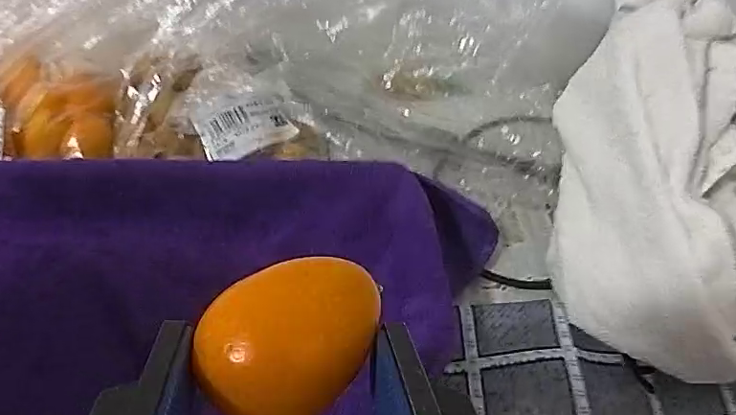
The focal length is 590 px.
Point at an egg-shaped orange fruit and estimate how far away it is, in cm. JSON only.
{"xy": [284, 338], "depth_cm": 10.5}
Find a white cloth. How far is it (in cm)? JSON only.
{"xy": [673, 252], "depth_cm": 19.0}
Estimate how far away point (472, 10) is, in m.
0.32
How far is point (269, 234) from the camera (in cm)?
28.1
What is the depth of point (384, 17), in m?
0.33
